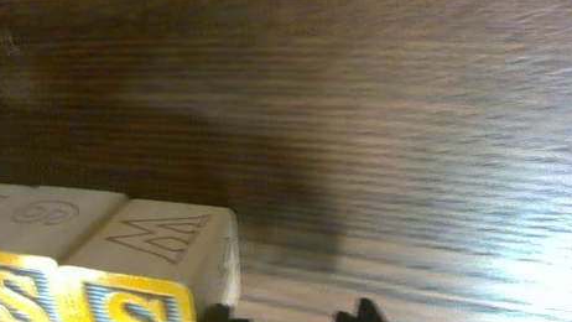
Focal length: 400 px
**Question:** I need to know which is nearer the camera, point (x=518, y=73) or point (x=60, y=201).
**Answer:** I'd say point (x=518, y=73).

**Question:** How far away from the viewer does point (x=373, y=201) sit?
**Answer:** Point (x=373, y=201) sits about 3.8 inches away.

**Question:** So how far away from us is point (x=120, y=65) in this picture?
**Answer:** 3.7 inches from the camera.

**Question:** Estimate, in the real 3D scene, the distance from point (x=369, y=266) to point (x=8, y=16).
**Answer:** Straight line: 4.3 inches.

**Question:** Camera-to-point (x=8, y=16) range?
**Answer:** I'd estimate 3.7 inches.

